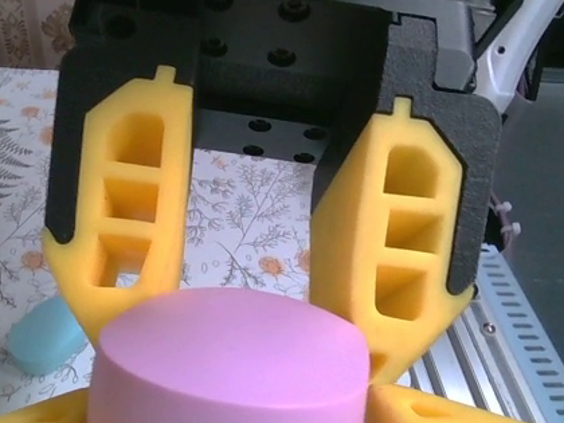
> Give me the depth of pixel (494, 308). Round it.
0.47 m
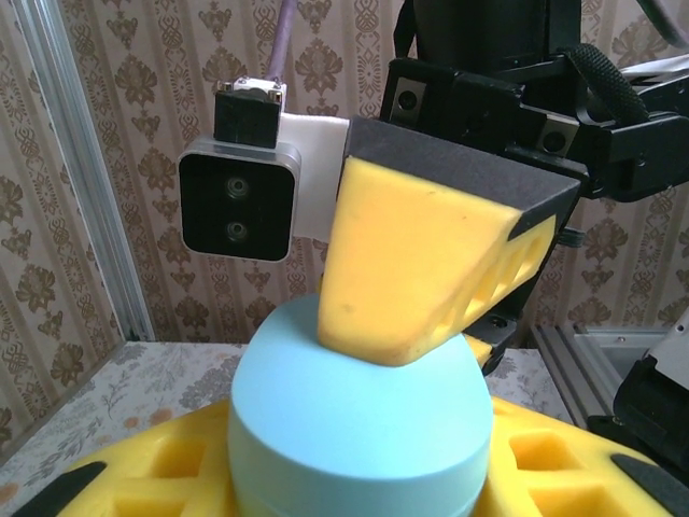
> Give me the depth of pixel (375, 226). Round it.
0.07 m
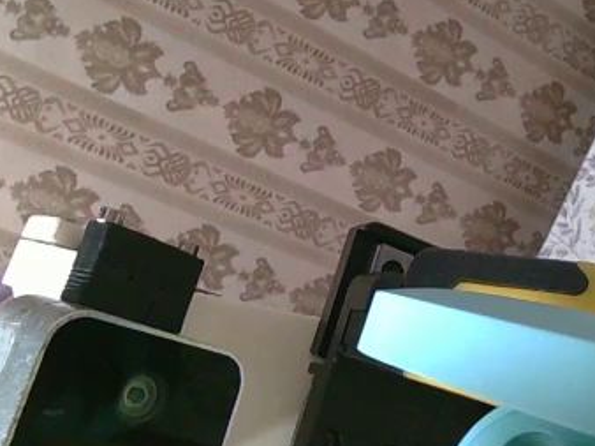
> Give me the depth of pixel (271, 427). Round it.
0.15 m
